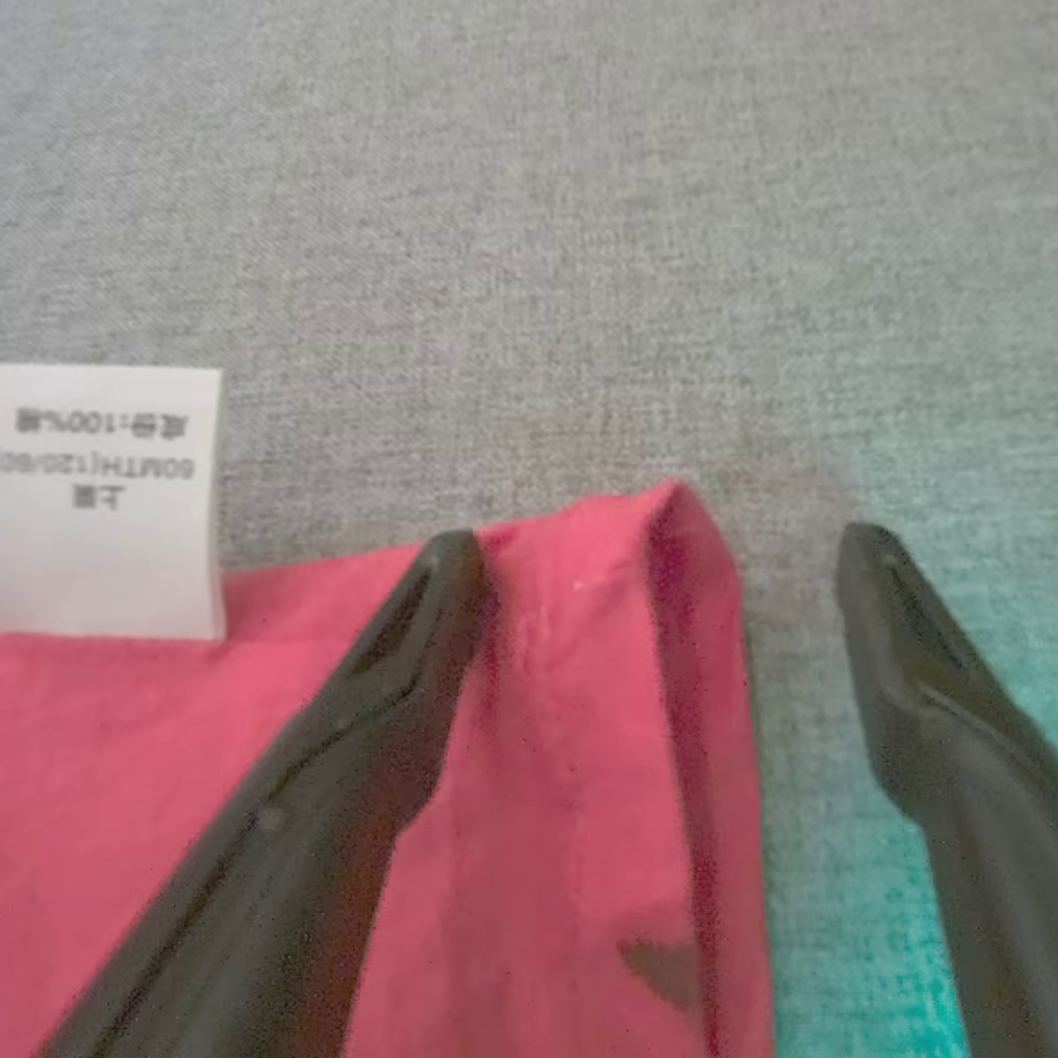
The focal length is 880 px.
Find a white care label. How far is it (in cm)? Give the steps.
Location: (92, 428)
Edges: (96, 635), (103, 366)
Apparent span = √((103 - 96)² + (635 - 366)²) = 269 px
True span ≈ 3.1 cm
Distance from the camera = focal length · true span / apparent span = 880 · 3.1 / 269 = 10.1 cm
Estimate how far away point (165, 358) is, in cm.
12.9
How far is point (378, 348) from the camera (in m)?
0.125
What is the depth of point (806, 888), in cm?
9.0
